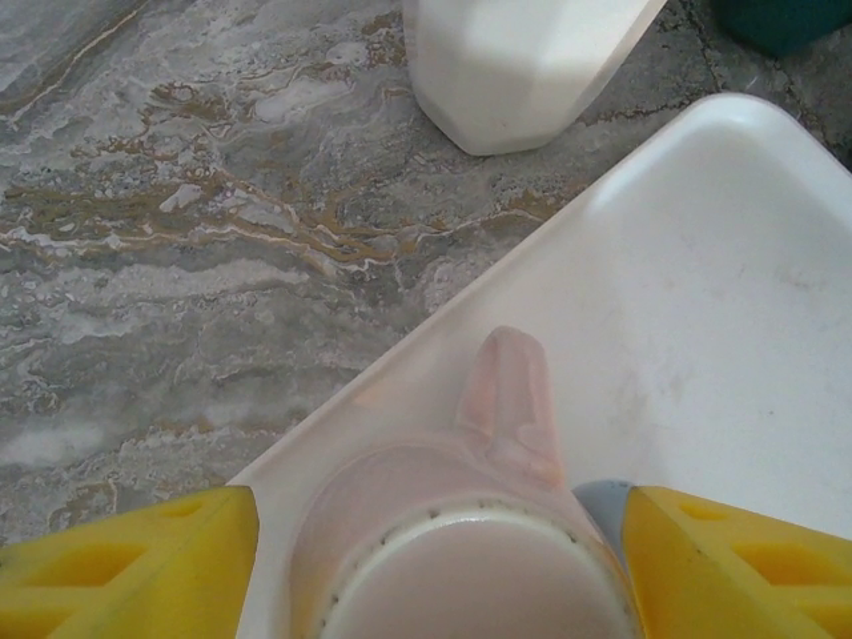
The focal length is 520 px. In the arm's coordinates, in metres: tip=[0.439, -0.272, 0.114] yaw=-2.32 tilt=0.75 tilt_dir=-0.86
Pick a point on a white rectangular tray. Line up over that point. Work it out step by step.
White rectangular tray: at (684, 293)
Where the gripper would land: (439, 516)
Offset right in the image ≈ 0.108 m
Offset up in the image ≈ 0.077 m
Image right, in the arm's axes = (cos(yaw), sin(yaw)) = (cos(-2.32), sin(-2.32)) = (-0.681, -0.732)
Image up, in the arm's axes = (-sin(yaw), cos(yaw)) = (0.732, -0.681)
Move = offset right × image right + offset up × image up = 0.108 × (-0.681, -0.732) + 0.077 × (0.732, -0.681) = (-0.017, -0.131) m
New position = tip + move = (0.439, -0.272) + (-0.017, -0.131) = (0.422, -0.403) m
Distance to move = √((-0.017)² + (-0.131)²) = 0.132 m
Lined up before the move (within 0.02 m)? 0.132 ≥ 0.02, so no
